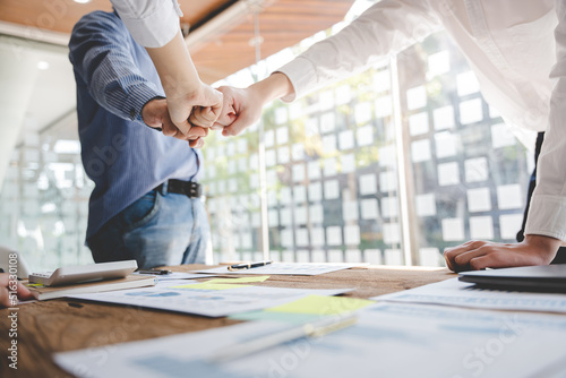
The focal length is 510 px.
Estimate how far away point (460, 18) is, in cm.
91.0
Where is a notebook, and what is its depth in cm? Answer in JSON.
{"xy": [93, 286], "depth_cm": 65.0}
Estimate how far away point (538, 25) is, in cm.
83.7
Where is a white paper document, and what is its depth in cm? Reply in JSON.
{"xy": [205, 298], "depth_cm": 54.9}
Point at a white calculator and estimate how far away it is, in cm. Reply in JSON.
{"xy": [84, 273], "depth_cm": 68.6}
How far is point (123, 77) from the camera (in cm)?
102.7
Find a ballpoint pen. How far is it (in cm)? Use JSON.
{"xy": [283, 337], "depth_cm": 37.4}
